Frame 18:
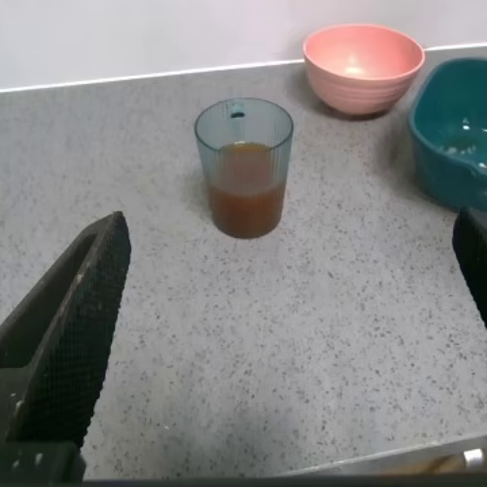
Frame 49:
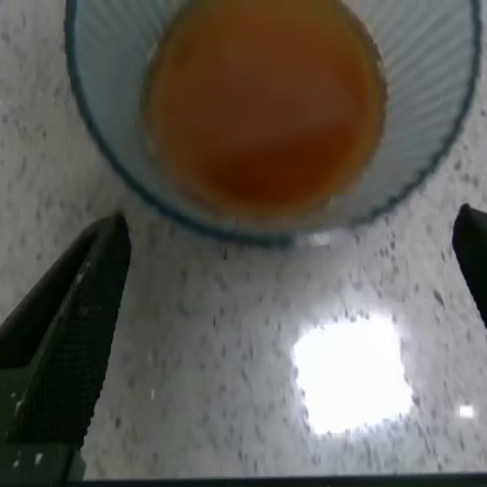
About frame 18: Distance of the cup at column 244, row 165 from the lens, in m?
Estimated at 0.358 metres.

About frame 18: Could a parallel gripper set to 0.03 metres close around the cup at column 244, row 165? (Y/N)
N

